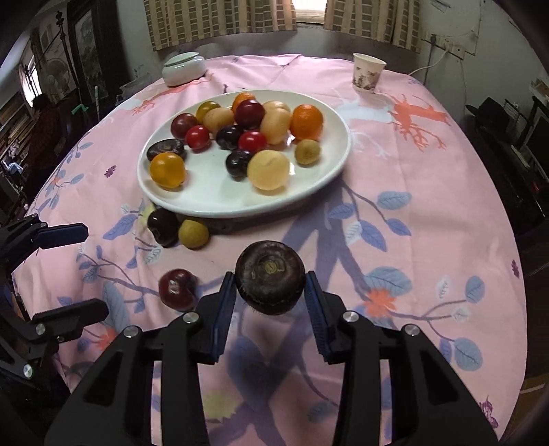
**Question:** Name the side of the dark brown round fruit @ [269, 271] where the paper cup isn't, left or right.
**Answer:** left

**Question:** Using top-left origin pixel coordinates, which of the small yellow fruit @ [193, 234] or the dark red fruit @ [250, 112] has the minimum vertical coordinate?
**Answer:** the dark red fruit

**Question:** After a 180-degree roll of the camera about its lens axis, is the pale yellow fruit @ [269, 166] pictured to the right or left of the paper cup?
**Answer:** right

**Question:** With pixel rows counted downward from the top edge, which has the smaller row number, the paper cup or the small yellow fruit @ [193, 234]?
**Answer:** the paper cup

**Question:** If the photo were rotated 90 degrees clockwise, which would be further right: the dark brown round fruit @ [269, 271] or the paper cup?
**Answer:** the paper cup

